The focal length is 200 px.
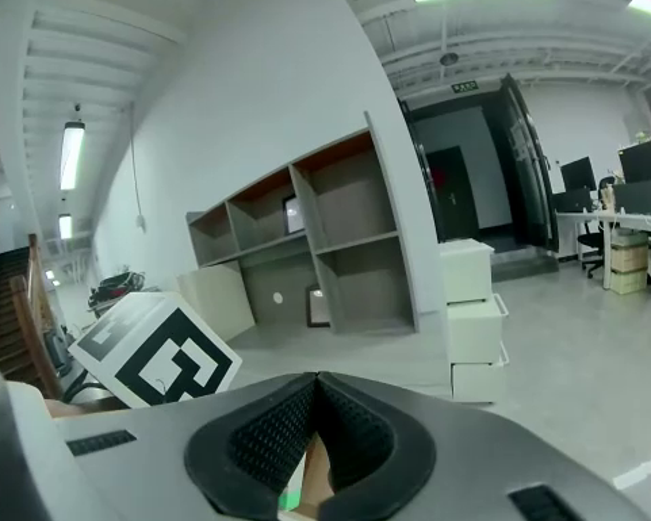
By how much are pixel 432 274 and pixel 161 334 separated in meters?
0.647

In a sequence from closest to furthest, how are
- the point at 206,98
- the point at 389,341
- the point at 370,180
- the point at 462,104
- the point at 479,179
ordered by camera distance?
the point at 389,341
the point at 370,180
the point at 206,98
the point at 462,104
the point at 479,179

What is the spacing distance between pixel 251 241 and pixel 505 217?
16.250ft

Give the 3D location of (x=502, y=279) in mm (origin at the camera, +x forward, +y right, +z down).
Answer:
(2126, 2264, 219)

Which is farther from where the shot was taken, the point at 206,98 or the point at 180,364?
the point at 206,98

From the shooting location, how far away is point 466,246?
3.148 ft

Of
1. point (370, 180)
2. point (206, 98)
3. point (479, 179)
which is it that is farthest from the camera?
point (479, 179)

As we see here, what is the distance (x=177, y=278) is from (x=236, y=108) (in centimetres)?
76.9

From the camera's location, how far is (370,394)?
80 millimetres

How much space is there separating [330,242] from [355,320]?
11.27 inches

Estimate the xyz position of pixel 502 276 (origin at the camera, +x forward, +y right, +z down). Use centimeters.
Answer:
(213.4, 227.0, 18.5)

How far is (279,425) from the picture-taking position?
0.071 m

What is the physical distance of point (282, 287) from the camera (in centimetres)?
82.9

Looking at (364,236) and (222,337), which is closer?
(364,236)

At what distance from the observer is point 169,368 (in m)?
0.077

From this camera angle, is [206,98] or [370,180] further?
[206,98]

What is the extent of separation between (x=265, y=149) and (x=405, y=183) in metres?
0.531

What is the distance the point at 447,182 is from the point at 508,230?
167.6 cm

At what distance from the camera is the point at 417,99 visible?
6.965 feet

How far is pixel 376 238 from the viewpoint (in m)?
0.507

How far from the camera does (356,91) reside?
555mm

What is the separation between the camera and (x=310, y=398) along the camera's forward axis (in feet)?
0.307

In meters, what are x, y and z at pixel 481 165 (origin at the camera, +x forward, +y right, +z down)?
(3.460, 3.226, -1.996)
